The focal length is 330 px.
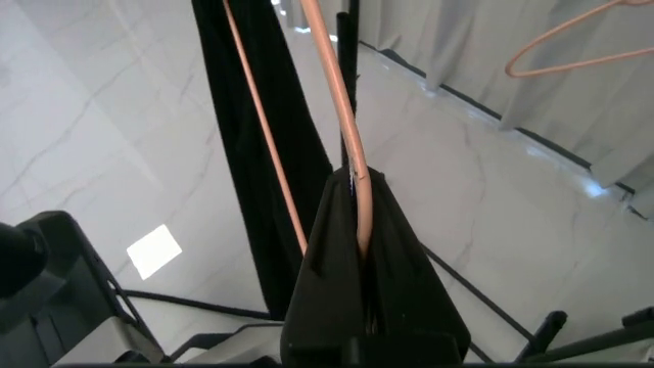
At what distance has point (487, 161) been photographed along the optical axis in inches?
52.65

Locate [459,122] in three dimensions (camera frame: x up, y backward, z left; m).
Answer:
(0.277, -1.459, -0.594)

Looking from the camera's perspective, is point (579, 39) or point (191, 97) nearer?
point (579, 39)

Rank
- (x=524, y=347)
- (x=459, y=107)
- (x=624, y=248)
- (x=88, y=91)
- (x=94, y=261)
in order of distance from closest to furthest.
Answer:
1. (x=94, y=261)
2. (x=524, y=347)
3. (x=624, y=248)
4. (x=459, y=107)
5. (x=88, y=91)

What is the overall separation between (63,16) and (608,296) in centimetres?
318.9

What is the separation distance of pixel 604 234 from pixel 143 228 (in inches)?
65.51

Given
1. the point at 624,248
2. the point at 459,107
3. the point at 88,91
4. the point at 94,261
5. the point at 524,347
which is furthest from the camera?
the point at 88,91

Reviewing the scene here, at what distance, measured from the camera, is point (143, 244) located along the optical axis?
1.209 meters

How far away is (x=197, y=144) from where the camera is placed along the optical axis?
1452 millimetres

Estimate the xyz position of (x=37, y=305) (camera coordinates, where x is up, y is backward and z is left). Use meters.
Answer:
(-0.148, -0.401, 0.355)

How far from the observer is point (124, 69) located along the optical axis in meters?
1.784

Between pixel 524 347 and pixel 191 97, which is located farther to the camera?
pixel 191 97

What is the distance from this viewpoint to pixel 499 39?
1.255 m

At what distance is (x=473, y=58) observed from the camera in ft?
4.583

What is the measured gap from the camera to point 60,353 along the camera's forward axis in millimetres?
371

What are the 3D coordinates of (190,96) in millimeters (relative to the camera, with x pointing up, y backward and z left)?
(436, -1626, 664)

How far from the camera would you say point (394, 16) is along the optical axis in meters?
1.592

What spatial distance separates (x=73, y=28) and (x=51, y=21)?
0.214m

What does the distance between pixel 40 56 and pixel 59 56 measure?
12.9 centimetres

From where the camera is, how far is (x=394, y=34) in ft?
5.440

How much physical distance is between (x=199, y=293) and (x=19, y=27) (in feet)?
7.607

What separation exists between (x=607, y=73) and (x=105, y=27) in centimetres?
255.8

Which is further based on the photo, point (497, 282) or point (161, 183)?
point (161, 183)
